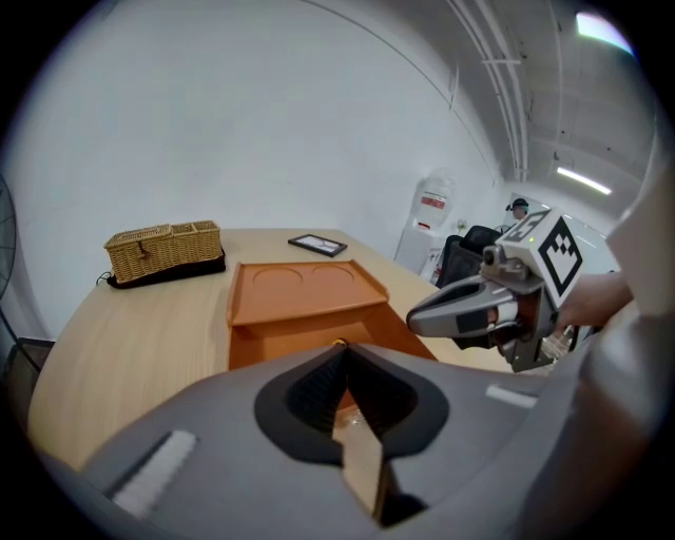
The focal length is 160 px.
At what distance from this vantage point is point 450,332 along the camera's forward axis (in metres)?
0.125

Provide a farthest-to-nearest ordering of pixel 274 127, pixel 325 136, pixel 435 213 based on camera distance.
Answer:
pixel 435 213
pixel 325 136
pixel 274 127

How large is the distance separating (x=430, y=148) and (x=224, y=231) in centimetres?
158.4

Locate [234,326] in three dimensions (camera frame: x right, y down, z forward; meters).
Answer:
(-0.128, 0.070, 0.167)

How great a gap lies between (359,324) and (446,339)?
199 millimetres

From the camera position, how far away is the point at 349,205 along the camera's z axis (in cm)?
94.4

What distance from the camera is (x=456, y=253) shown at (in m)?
0.876

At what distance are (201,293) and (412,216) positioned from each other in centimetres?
141.4

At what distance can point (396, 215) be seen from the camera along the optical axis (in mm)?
1183

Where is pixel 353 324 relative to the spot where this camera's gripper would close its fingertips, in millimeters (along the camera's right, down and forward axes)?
(18, 48, 170)

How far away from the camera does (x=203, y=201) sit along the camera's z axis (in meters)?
0.549

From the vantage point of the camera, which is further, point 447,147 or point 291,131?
point 447,147

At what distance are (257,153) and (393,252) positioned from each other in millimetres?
1231

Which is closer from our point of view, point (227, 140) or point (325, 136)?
point (227, 140)

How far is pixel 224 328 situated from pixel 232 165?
701mm

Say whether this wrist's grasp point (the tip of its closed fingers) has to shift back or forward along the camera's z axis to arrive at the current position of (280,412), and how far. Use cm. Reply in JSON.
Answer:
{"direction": "back", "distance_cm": 6.8}

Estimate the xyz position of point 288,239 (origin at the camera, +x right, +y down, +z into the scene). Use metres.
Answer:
(-0.204, -0.116, 0.611)

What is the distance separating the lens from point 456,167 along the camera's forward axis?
128.9cm

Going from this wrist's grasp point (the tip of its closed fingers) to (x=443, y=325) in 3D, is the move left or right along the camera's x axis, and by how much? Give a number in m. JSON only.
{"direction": "right", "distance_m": 0.089}

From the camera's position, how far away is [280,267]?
29.2 centimetres

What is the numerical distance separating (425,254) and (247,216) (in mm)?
1245

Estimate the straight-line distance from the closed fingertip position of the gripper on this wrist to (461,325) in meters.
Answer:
0.102

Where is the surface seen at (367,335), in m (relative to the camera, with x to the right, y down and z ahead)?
(0.048, 0.116, 0.262)

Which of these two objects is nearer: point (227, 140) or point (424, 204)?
point (227, 140)

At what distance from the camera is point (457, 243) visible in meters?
0.877

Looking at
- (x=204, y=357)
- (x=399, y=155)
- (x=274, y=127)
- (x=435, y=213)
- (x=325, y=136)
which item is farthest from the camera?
(x=435, y=213)

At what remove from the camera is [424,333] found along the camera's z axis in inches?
5.59
